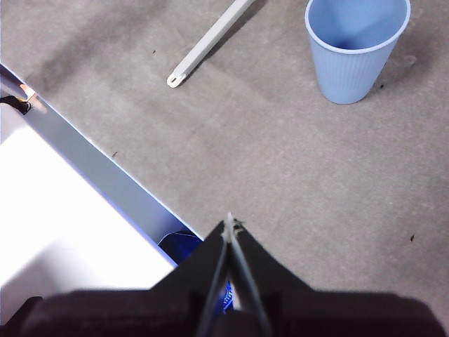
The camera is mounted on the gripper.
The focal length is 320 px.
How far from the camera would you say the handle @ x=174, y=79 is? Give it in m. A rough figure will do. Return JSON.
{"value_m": 0.42}
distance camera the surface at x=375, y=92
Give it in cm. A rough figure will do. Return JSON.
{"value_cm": 35}
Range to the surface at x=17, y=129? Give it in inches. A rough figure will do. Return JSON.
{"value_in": 18}
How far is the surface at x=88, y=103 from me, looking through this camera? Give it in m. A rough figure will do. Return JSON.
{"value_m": 0.44}
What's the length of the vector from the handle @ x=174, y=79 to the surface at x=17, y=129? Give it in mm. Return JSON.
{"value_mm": 245}
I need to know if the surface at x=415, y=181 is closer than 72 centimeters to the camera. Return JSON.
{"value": true}
